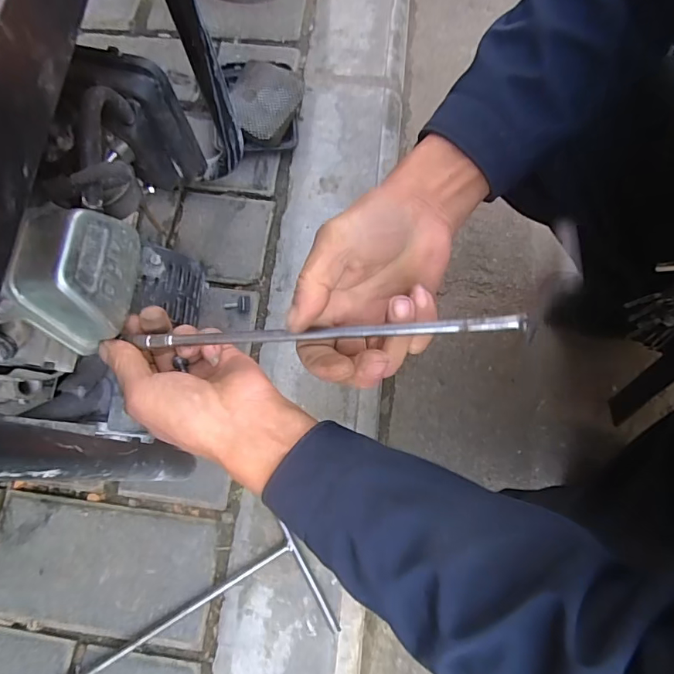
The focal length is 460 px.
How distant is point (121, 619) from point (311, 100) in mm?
653

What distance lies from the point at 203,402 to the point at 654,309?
403 mm

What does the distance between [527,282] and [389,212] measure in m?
0.517

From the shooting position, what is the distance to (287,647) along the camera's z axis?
17.54 inches

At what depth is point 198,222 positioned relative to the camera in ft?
1.899

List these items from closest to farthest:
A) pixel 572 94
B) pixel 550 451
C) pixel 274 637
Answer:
pixel 572 94 < pixel 274 637 < pixel 550 451

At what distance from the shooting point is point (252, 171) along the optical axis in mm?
596

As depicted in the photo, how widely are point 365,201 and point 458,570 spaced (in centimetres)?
21.0

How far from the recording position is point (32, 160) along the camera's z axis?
0.627ft

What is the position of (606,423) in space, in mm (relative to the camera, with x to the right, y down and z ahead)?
(384, 124, 662)

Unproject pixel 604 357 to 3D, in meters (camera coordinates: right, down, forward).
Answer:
(0.395, 0.030, 0.687)

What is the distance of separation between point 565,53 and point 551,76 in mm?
16

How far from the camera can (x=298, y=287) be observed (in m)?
0.273

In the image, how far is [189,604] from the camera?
1.485 feet

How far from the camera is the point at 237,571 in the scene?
0.461 m

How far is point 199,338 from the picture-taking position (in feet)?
1.048

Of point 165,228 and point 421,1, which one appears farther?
point 421,1

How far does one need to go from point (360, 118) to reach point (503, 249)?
312 mm

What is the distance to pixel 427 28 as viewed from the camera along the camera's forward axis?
2.993ft

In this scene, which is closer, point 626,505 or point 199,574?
point 626,505

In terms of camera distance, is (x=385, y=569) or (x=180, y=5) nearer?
(x=385, y=569)

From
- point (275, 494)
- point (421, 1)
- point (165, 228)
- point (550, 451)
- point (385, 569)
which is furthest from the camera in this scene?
point (421, 1)

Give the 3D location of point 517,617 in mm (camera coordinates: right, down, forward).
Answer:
(84, 131, 217)
